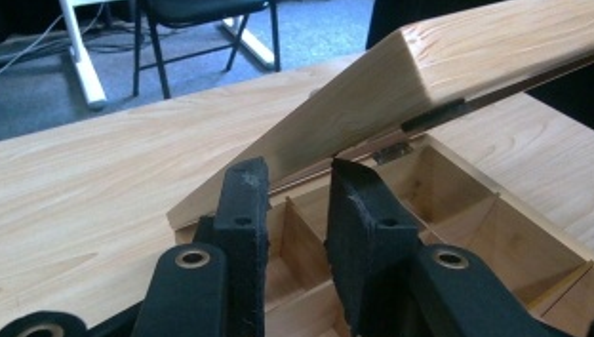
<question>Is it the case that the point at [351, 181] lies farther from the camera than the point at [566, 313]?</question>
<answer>No</answer>
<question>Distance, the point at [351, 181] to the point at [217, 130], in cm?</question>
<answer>Just about 38.5 centimetres.</answer>
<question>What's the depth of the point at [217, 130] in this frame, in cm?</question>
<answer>Around 46.2 centimetres.</answer>
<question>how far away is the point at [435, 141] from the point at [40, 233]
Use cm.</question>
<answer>Straight line: 34.1 centimetres.</answer>
